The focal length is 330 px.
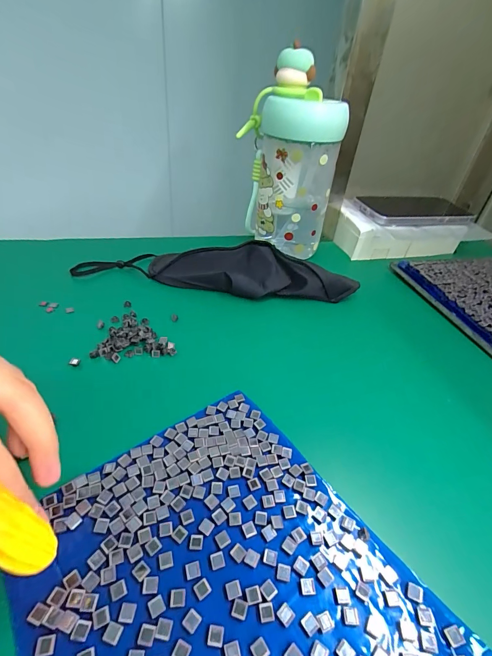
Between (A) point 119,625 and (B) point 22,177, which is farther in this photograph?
(B) point 22,177

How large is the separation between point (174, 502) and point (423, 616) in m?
0.12

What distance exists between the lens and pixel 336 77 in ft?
1.09

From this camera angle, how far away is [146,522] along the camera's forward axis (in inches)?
6.42

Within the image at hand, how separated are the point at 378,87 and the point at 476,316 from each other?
25.6 centimetres

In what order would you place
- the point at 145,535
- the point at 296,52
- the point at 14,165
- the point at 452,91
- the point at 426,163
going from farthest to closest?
1. the point at 14,165
2. the point at 426,163
3. the point at 452,91
4. the point at 296,52
5. the point at 145,535

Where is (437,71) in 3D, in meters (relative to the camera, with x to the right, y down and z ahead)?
(0.210, -0.282, 0.358)

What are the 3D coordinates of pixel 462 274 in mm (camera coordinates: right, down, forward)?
(255, -63, 384)

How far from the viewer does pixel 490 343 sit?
29.3 centimetres

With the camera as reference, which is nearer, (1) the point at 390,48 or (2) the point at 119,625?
(2) the point at 119,625

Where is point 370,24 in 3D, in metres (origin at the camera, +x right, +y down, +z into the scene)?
(0.113, -0.275, 0.296)

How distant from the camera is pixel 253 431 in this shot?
0.682 ft

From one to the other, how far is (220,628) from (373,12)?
45.1cm

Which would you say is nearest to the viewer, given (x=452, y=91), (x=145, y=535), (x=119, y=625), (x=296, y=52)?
(x=119, y=625)

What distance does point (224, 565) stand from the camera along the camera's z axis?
0.15m

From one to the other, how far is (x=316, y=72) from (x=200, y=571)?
0.40m

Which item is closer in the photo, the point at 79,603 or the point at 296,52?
the point at 79,603

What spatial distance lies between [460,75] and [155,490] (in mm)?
518

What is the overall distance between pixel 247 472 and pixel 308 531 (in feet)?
0.14

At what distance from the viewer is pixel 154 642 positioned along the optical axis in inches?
5.12

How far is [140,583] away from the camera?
144 millimetres

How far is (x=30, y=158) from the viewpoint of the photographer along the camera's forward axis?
51.1 cm

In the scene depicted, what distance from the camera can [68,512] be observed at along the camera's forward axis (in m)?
0.16
